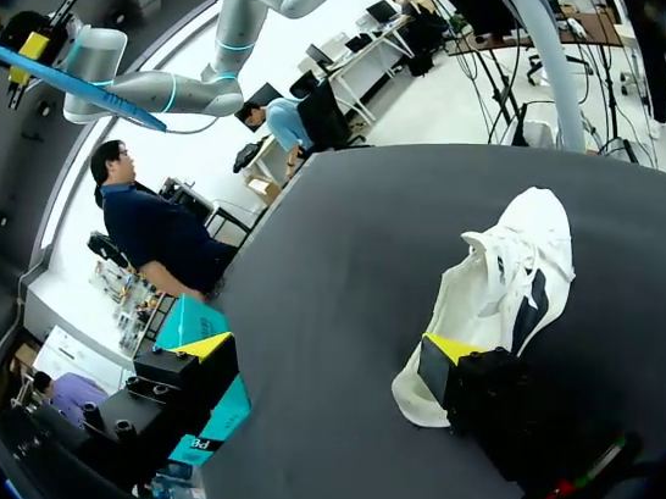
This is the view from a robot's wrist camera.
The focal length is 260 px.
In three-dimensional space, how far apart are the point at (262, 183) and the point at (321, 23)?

Approximately 8.8 ft.

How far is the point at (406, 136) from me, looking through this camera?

Approximately 7.1 ft.

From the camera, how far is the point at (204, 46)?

Approximately 7.1 ft.

